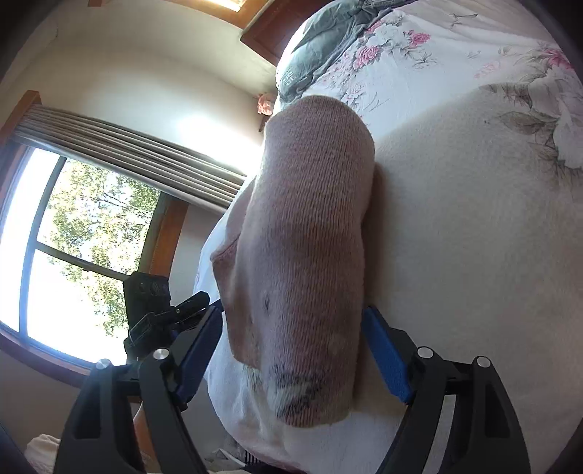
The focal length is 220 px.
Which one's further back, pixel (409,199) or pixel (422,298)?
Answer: Farther: pixel (409,199)
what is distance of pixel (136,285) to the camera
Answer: It's roughly 25.9 cm from the lens.
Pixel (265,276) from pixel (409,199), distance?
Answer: Somewhere around 12.0 cm.
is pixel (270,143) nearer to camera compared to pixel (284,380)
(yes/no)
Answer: No
